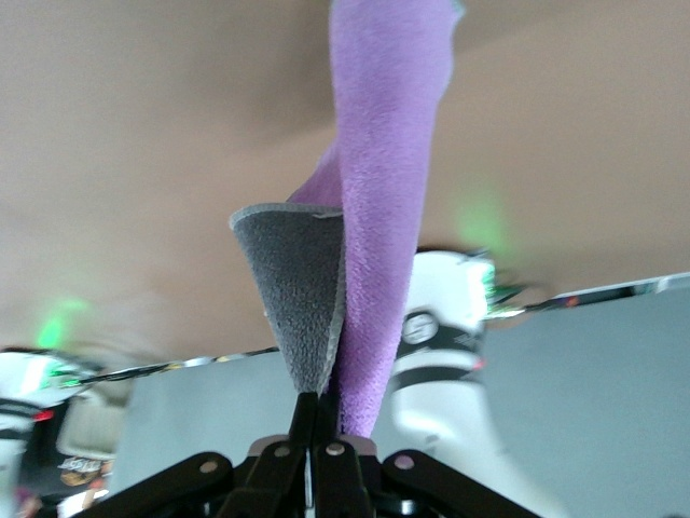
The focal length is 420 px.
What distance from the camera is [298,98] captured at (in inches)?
15.50

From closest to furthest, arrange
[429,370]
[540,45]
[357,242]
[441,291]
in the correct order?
[357,242], [540,45], [429,370], [441,291]

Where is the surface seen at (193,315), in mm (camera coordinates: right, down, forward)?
(-307, 109, 830)

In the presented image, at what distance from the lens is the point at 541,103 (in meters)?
0.392

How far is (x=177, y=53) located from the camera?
357mm

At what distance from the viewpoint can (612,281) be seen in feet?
2.219

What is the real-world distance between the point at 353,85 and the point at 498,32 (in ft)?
0.752

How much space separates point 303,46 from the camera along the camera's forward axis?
0.349 meters

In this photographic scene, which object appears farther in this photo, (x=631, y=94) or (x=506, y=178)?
(x=506, y=178)

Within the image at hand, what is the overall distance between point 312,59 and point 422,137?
224 mm

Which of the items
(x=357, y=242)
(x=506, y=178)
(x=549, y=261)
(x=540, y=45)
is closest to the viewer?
(x=357, y=242)

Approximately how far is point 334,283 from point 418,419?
39.2cm

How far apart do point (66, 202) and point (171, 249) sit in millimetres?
145

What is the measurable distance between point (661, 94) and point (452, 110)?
18.9cm

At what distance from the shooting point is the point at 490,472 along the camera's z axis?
1.483 ft

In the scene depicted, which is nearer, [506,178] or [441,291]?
[506,178]

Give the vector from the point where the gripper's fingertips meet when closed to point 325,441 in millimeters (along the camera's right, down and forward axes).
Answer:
(4, -7, -42)

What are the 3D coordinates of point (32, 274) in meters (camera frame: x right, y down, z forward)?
(-0.526, 0.023, 0.690)

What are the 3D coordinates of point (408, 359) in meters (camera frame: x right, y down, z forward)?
(0.079, 0.130, 0.549)

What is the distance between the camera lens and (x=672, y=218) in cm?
53.4

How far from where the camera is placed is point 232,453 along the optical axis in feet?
4.982

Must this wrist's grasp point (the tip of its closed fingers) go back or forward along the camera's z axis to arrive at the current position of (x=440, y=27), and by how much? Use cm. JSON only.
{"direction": "forward", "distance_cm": 2.9}

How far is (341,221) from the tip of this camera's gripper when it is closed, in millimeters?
80

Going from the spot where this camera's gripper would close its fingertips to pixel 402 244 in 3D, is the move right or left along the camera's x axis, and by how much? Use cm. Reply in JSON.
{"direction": "right", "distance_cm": 3.3}

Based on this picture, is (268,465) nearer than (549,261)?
Yes

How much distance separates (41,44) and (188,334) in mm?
677

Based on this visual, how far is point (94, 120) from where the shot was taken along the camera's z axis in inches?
16.49
